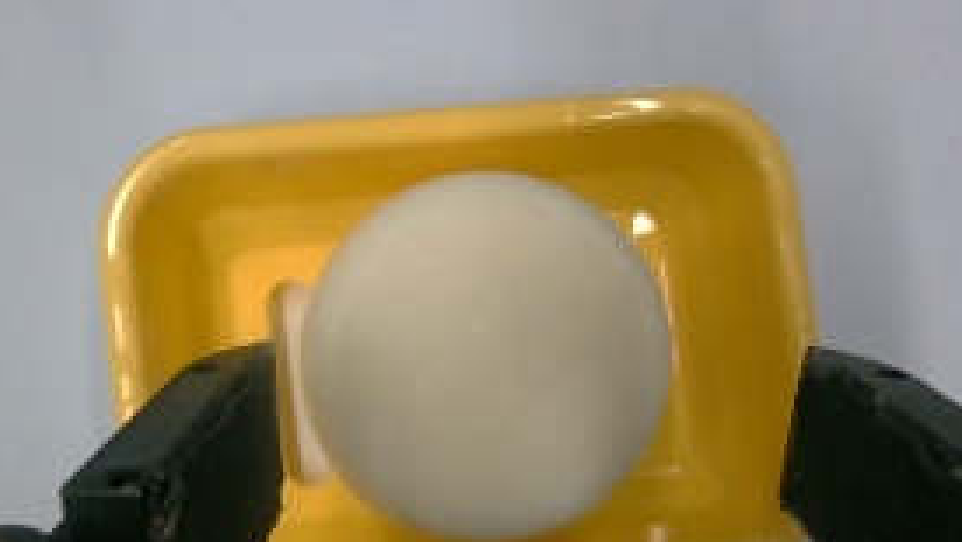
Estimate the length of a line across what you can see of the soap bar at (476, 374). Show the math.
True size ≈ 6.2 cm
Opposite edges: (450, 174), (499, 538)
Size in pixels = √((499 − 450)² + (538 − 174)²) = 367 px
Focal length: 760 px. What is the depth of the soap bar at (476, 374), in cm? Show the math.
Depth = focal length × true size ÷ size in pixels = 760 × 6.2 ÷ 367 = 12.8 cm
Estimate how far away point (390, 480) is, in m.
0.125
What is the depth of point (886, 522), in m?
0.074
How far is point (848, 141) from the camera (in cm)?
18.6
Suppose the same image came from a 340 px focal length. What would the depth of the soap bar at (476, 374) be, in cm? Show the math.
Depth = focal length × true size ÷ size in pixels = 340 × 6.2 ÷ 367 = 5.7 cm
